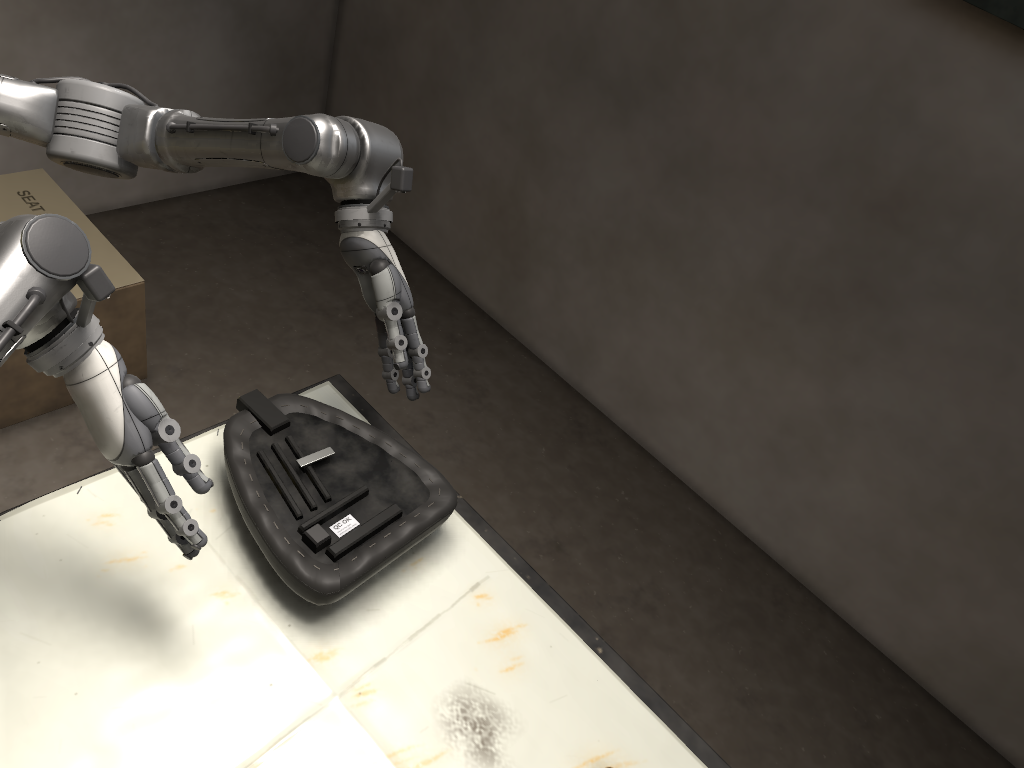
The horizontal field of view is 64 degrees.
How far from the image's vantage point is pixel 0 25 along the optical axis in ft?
6.429

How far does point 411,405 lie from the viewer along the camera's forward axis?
223.6cm

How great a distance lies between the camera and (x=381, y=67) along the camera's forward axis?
2570 millimetres

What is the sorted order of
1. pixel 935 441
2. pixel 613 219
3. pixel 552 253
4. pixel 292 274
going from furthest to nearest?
pixel 292 274
pixel 552 253
pixel 613 219
pixel 935 441

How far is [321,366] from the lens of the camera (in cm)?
225.0

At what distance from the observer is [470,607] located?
0.941 meters

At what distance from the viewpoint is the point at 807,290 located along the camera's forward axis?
1862 mm

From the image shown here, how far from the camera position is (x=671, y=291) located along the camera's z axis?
2.116 m

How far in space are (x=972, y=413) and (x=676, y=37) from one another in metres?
1.048

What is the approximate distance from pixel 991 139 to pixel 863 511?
2.890 feet

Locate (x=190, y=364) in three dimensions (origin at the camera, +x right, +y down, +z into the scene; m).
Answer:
(-0.836, -0.051, 2.124)

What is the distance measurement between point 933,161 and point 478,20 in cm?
125.4

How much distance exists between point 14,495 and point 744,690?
1.655m

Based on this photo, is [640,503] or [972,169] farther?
[640,503]

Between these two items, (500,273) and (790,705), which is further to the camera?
(500,273)

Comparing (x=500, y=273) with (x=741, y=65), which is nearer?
(x=741, y=65)

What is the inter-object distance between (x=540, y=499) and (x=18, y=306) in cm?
163.1

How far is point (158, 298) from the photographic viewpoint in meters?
2.268

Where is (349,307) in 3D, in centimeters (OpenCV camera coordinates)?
(-49.1, -23.1, 246.5)

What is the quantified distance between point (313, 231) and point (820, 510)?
177.1cm

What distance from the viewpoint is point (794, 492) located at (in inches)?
81.58

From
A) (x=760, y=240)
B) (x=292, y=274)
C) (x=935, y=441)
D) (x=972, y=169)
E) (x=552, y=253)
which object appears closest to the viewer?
(x=972, y=169)

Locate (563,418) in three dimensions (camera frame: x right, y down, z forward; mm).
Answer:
(149, 100, 2367)
